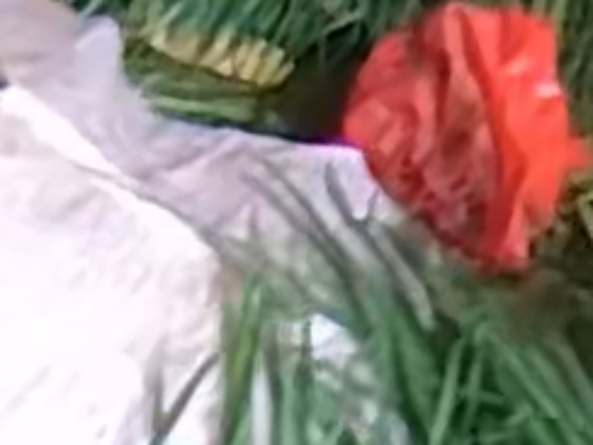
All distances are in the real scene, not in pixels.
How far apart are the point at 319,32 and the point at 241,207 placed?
4.064 ft

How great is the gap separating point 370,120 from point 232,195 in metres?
0.904

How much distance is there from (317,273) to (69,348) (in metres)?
0.191

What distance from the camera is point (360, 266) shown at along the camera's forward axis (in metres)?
0.836

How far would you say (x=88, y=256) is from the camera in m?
0.709

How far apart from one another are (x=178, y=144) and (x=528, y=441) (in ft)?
1.113

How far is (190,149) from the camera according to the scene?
96.0 centimetres

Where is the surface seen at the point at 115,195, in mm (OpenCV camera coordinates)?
(-81, -12, 763)

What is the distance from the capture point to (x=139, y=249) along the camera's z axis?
741 mm

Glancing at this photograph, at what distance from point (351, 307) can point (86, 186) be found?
137 mm

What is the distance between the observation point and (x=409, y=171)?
5.740ft

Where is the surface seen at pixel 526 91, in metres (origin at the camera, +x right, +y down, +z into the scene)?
(0.253, -0.146, 1.804)

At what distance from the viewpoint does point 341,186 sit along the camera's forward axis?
3.160 feet

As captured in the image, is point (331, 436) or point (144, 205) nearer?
point (331, 436)

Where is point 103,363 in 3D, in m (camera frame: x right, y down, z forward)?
(-0.075, 0.055, 0.654)

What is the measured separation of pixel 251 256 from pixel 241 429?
144mm

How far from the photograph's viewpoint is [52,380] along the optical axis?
0.623 m

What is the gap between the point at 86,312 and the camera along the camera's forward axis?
67.5 cm

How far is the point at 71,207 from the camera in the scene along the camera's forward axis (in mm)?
734
